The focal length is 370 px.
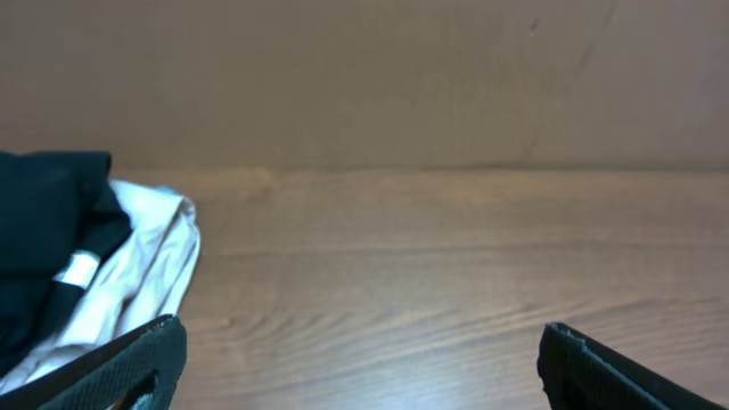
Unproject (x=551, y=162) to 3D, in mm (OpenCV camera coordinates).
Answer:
(329, -77, 652)

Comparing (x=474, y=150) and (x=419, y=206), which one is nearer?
(x=419, y=206)

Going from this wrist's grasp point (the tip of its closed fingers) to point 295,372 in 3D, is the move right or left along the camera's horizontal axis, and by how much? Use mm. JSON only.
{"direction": "left", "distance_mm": 72}

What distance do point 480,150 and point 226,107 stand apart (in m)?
0.393

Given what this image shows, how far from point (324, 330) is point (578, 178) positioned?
514 millimetres

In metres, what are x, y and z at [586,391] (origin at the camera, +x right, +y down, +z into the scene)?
(0.046, 0.039, 0.077)

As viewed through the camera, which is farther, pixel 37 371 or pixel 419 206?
pixel 419 206

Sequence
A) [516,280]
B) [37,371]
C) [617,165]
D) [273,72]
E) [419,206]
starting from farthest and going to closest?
[617,165] > [419,206] > [516,280] > [273,72] > [37,371]

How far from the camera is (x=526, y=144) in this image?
610 mm

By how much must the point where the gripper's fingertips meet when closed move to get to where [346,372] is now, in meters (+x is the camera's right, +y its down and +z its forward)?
(-0.019, 0.142, 0.291)

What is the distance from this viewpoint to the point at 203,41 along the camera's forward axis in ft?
1.373

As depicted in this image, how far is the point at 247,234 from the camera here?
495mm

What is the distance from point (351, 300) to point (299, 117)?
0.846 ft

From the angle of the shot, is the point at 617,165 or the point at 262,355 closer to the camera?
the point at 262,355

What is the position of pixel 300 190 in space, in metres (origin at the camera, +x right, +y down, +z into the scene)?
(-0.099, -0.023, 0.560)

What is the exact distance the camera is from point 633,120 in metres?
0.596

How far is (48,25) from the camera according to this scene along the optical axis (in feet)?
1.275

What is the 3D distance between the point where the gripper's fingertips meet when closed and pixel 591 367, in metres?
0.051

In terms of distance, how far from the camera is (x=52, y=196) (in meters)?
0.313

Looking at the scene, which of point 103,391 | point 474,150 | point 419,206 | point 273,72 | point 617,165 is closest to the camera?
point 103,391

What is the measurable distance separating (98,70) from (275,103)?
0.205 meters

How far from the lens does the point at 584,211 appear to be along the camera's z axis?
0.590 metres

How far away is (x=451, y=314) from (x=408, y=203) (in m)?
0.184

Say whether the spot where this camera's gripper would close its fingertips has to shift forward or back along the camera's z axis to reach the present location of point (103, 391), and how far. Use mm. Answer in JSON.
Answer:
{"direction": "back", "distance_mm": 28}

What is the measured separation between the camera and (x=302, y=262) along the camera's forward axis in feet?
1.556

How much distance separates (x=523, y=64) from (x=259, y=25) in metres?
0.337

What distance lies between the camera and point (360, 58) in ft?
1.494
